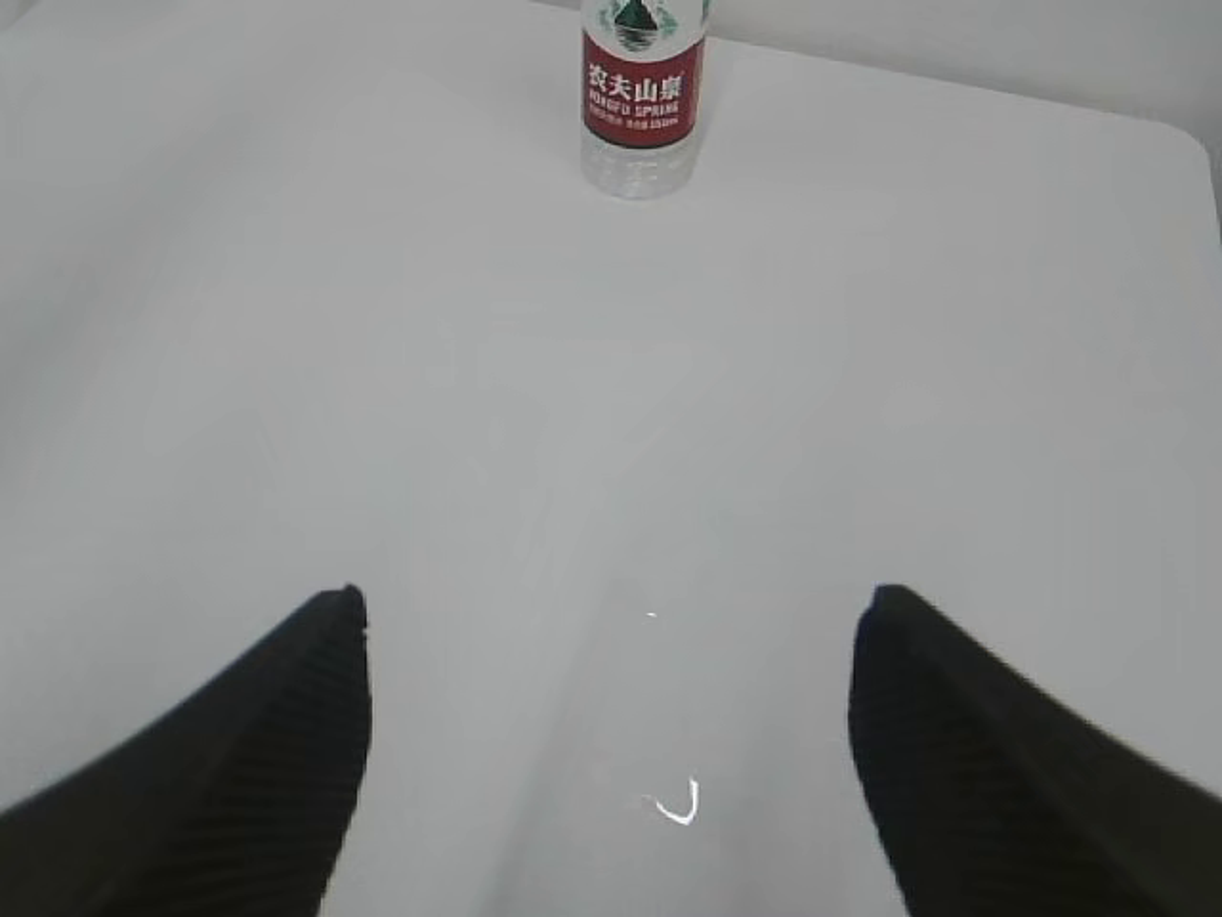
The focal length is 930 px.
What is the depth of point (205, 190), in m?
0.51
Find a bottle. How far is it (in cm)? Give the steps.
Location: (642, 62)
Opposite edges: (583, 99), (697, 99)
Apparent span = 697 - 583 = 114 px
True span ~ 5.9 cm
Depth = focal length * true span / apparent span = 930 * 5.9 / 114 = 48.1 cm
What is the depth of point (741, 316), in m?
0.47
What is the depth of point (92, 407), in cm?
41.7
